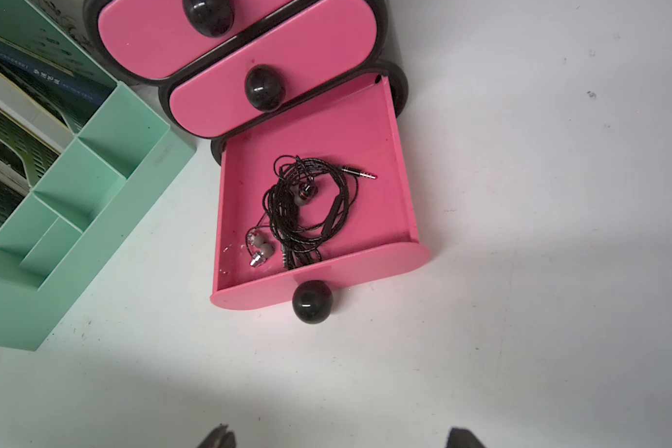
is the pink drawer seen at (322, 43) right of my fingertips?
A: No B: Yes
A: No
For the gripper to distance itself from the knob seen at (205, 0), does it need to move left or right?
A: right B: left
A: right
Compared to the bottom drawer seen at (342, 128), is the pink drawer seen at (322, 43) down or up on screen?
A: up B: down
A: up
Is the bottom drawer seen at (342, 128) down or up from the knob, going by the image?
A: down B: up
A: down
